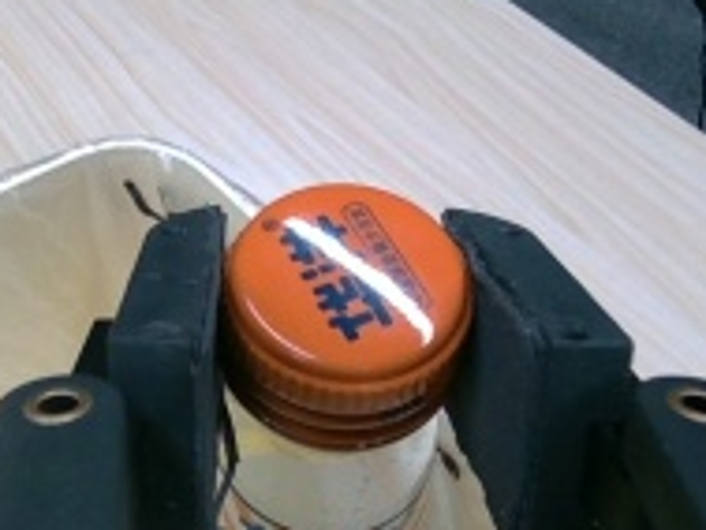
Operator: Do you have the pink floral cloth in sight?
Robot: no
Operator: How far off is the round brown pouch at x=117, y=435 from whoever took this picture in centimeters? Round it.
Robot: This photo doesn't show any round brown pouch.
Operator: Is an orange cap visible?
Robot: yes
